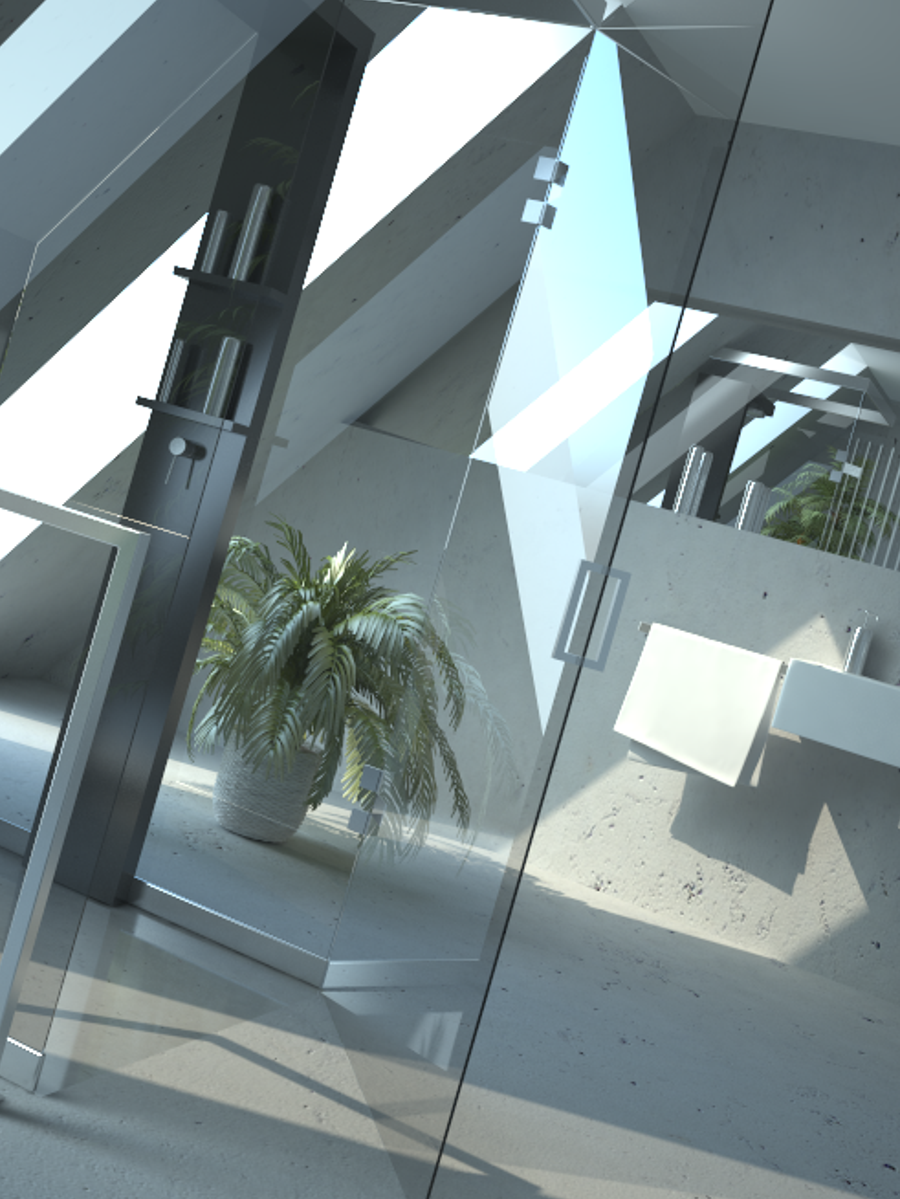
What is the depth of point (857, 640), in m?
4.84
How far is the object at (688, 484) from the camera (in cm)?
524.7
